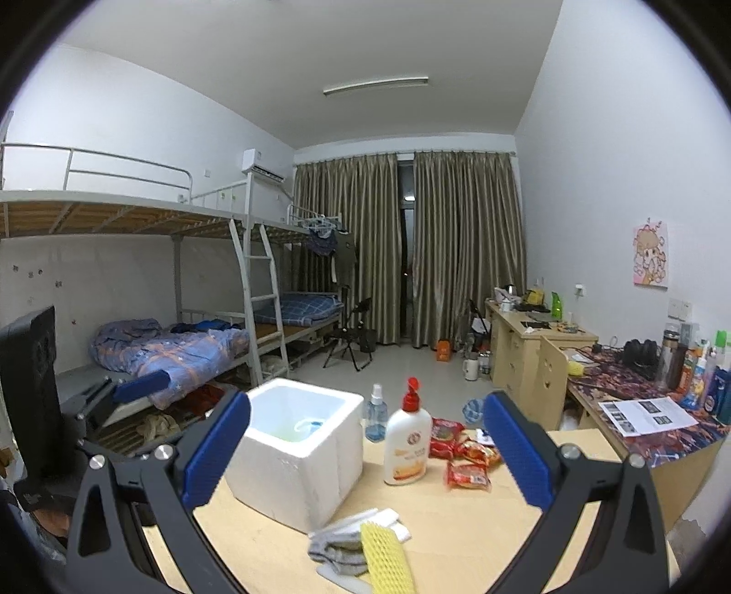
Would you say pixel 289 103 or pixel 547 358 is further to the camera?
pixel 289 103

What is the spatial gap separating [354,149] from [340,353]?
2.99 meters

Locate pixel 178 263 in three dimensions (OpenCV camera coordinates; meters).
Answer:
(-1.812, -0.464, 2.250)

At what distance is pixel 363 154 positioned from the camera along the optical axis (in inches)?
144.43

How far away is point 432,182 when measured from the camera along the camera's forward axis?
3.44 metres

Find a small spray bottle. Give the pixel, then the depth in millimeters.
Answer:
(376,416), 552 millimeters

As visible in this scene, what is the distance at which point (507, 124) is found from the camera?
9.135ft

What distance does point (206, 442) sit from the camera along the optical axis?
0.237 feet

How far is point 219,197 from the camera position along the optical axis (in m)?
2.64

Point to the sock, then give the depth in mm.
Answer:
(338, 548), 251 mm

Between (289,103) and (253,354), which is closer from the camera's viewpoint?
(253,354)

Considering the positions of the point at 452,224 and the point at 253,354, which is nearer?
the point at 253,354

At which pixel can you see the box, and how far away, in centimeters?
[293,471], 27.4 centimeters

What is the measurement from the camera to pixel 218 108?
91.32 inches

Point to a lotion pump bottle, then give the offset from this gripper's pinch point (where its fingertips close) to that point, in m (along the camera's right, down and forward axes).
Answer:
[407, 439], offset (0.062, 0.159, 0.266)

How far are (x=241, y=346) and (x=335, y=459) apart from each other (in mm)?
1750

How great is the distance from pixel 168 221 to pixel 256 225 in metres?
0.73

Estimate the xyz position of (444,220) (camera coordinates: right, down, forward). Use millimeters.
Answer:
(1026, -1190, 3445)

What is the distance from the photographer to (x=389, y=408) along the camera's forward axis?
83.76 inches

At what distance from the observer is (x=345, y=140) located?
12.262 ft

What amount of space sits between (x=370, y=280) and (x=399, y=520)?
364.0cm
